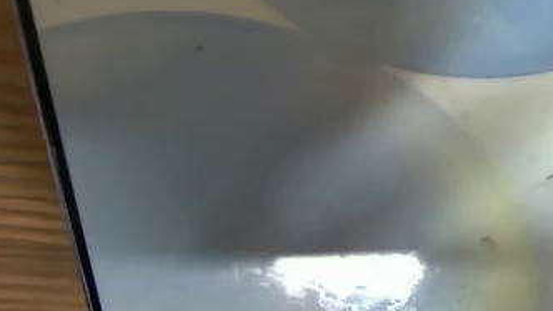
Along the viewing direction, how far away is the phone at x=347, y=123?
Approximately 67 mm.
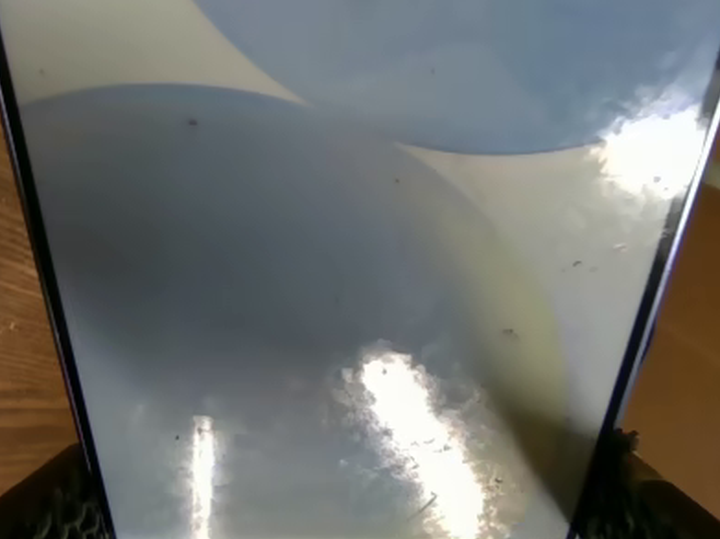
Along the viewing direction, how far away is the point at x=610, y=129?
Approximately 64 mm.
